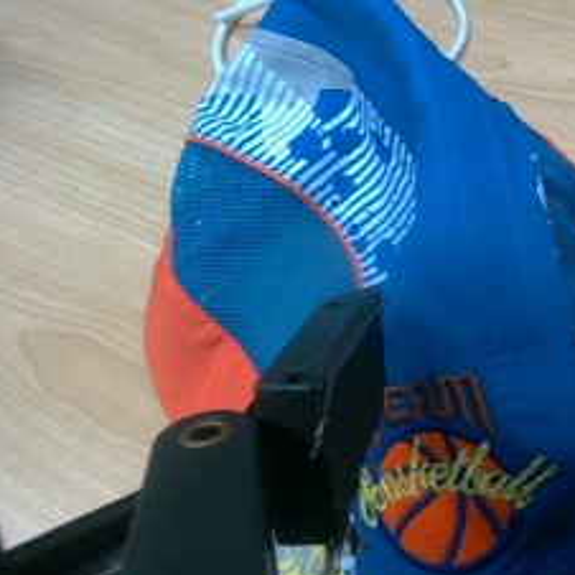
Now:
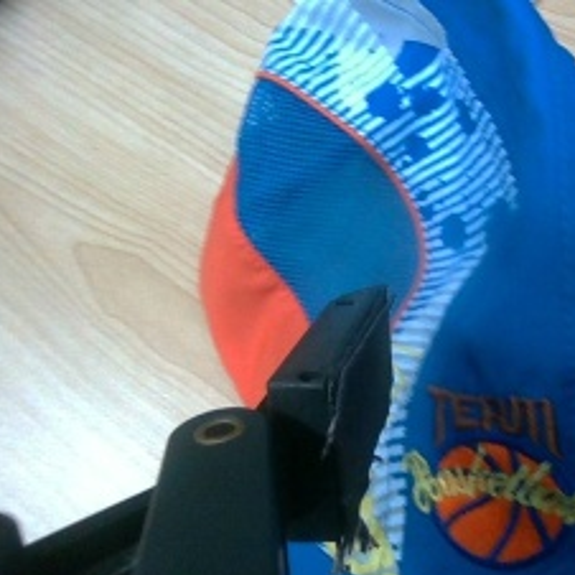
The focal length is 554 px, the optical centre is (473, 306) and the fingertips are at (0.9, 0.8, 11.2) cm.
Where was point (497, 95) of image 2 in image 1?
[401, 116]
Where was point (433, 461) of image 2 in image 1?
[374, 467]
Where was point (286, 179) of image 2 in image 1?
[220, 230]
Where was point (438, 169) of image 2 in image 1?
[366, 201]
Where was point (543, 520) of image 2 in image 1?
[491, 508]
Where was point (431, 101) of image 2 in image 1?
[351, 140]
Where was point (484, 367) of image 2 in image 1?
[407, 354]
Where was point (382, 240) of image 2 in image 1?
[320, 279]
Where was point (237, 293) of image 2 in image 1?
[182, 350]
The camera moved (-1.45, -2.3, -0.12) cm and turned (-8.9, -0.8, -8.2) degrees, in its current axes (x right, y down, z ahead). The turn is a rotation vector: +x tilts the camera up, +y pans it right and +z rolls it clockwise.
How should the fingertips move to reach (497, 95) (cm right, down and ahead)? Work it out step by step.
Match in image 1: (401, 116)
Lens distortion: small
Corrected for the turn = (401, 116) rotated by (8.9, 0.8, 8.2) degrees = (440, 6)
Shift in y = 6 - 95 = -89 px
Pixels from centre = 6 - 306 = -300 px
Depth = (focal length · move down - pixels from centre · move ahead) / shift = (554 · (-2.3) - (-300) · (-0.12)) / (-89) = (-1274.2 - 36) / (-89) = -1310.2 / (-89) = 14.7 cm
Right of the camera = (x - centre x) · depth / focal length = (497 - 473) · 14.7 / 554 = 0.6 cm
Down from the camera = (y - centre y) · depth / focal length = (95 - 306) · 14.7 / 554 = -5.6 cm
From the fingertips = (right, down, depth) - fingertips = (0.6, -5.6, 14.7) - (0.9, 0.8, 11.2) = (-0.3, -6.4, 3.5) cm
Between the fingers? no
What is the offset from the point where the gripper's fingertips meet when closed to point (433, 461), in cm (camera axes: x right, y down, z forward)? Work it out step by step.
Match in image 1: (374, 467)
Lens distortion: small
Corrected for the turn = (374, 467) rotated by (8.9, 0.8, 8.2) degrees = (370, 362)
Shift in y = 362 - 461 = -99 px
Pixels from centre = 362 - 306 = 56 px
Depth = (focal length · move down - pixels from centre · move ahead) / shift = (554 · (-2.3) - 56 · (-0.12)) / (-99) = (-1274.2 - (-6.72)) / (-99) = -1267.48 / (-99) = 12.8 cm
Right of the camera = (x - centre x) · depth / focal length = (433 - 473) · 12.8 / 554 = -0.9 cm
Down from the camera = (y - centre y) · depth / focal length = (461 - 306) · 12.8 / 554 = 3.6 cm
From the fingertips = (right, down, depth) - fingertips = (-0.9, 3.6, 12.8) - (0.9, 0.8, 11.2) = (-1.8, 2.8, 1.6) cm
Between the fingers? no
